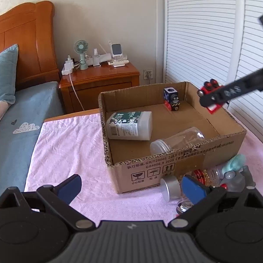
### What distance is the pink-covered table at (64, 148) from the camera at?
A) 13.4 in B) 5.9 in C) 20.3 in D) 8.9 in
A

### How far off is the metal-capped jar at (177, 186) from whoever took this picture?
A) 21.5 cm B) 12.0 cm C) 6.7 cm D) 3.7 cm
A

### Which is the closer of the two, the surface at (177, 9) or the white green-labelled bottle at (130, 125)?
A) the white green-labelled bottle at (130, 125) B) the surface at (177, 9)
A

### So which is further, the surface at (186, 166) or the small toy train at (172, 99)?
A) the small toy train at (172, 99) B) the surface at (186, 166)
A

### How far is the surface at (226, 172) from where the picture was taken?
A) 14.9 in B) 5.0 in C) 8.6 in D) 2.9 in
C

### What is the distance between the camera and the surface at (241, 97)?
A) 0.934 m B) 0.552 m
B

